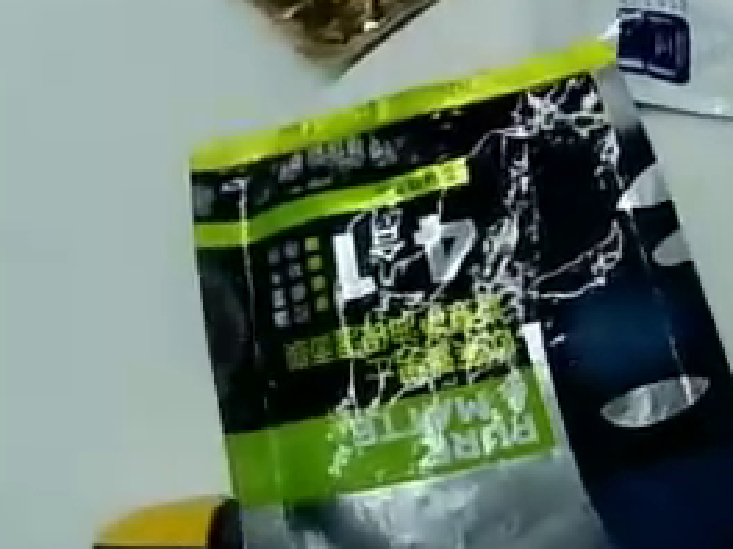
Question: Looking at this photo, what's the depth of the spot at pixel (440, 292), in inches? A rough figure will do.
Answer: 5in

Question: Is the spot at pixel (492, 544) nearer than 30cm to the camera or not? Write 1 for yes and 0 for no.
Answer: 1

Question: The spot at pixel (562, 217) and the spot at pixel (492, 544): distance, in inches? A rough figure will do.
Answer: 3in

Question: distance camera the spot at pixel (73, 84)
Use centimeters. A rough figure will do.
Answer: 19cm

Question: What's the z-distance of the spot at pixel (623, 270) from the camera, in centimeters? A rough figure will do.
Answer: 13cm

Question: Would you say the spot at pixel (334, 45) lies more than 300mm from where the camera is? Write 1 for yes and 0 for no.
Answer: 0

